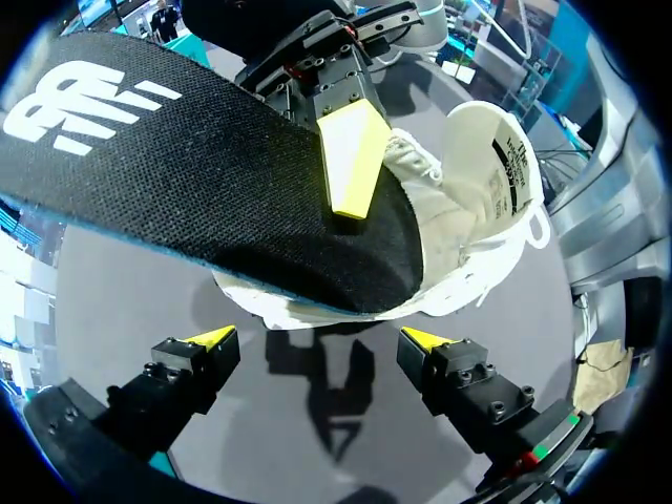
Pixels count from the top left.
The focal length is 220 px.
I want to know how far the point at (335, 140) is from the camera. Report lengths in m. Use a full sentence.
The point at (335, 140) appears at a camera distance of 0.066 meters.

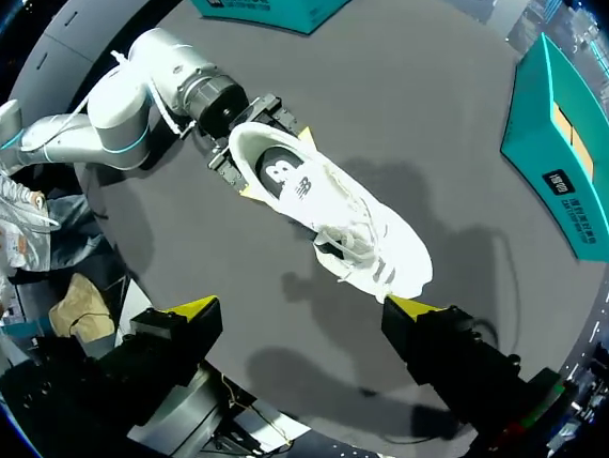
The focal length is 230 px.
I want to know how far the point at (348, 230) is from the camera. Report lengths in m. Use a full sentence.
The point at (348, 230) appears at a camera distance of 0.227 meters.

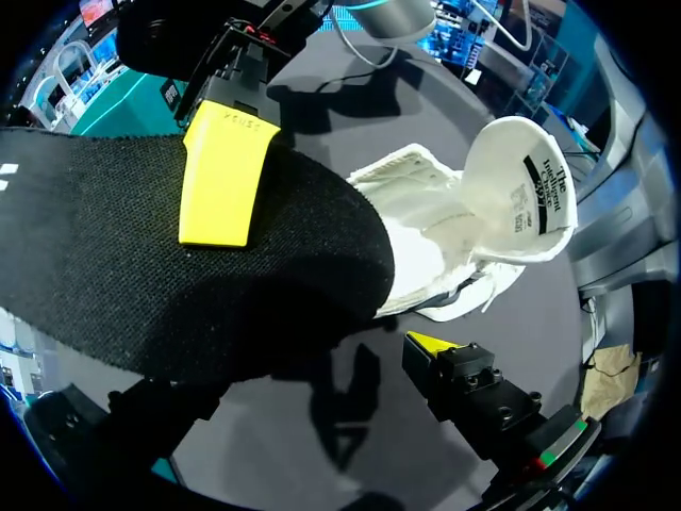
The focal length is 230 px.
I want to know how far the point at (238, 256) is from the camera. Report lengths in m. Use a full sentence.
The point at (238, 256) appears at a camera distance of 0.062 meters.

